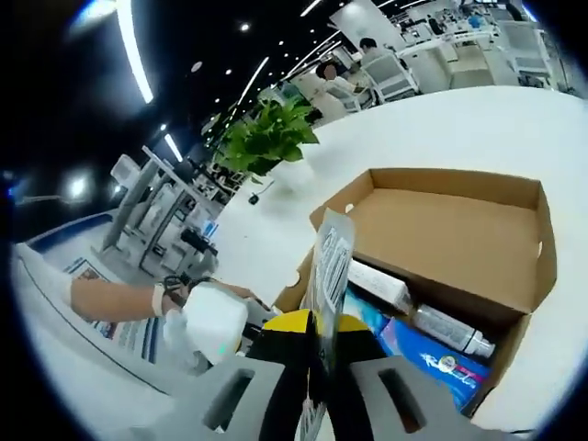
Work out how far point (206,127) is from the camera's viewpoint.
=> Looks like 421cm.
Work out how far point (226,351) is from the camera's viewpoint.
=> Looks like 14cm.
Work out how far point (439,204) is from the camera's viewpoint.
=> Looks like 22cm.
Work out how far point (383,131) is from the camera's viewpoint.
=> Looks like 58cm.
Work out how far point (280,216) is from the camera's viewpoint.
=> Looks like 68cm.
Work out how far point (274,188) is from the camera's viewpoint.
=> Looks like 94cm.
